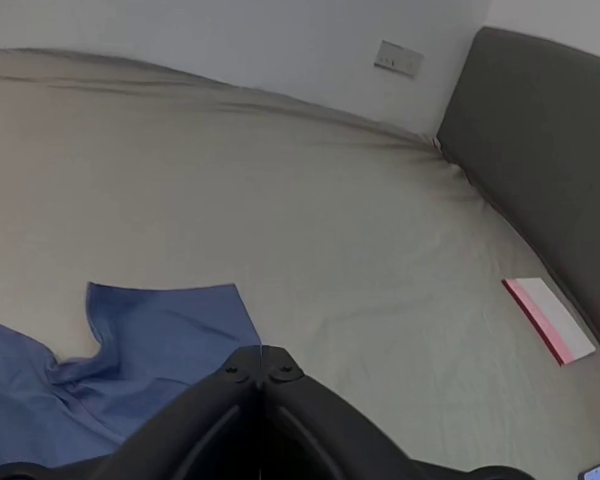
The camera sees pixel <124, 291> at a depth of 35 cm.
In this image, the depth of pixel <207, 422> is roughly 7 cm.
Along the viewing axis, pixel <33, 71> lies beyond pixel <70, 349> by 48 cm.
From the lens, pixel <319, 46> is about 109 cm away.
Of the two, pixel <529, 126> and pixel <349, 387>, the farther is pixel <529, 126>.
The direct distance between pixel <33, 71> and pixel <319, 46> works out to 96 cm.
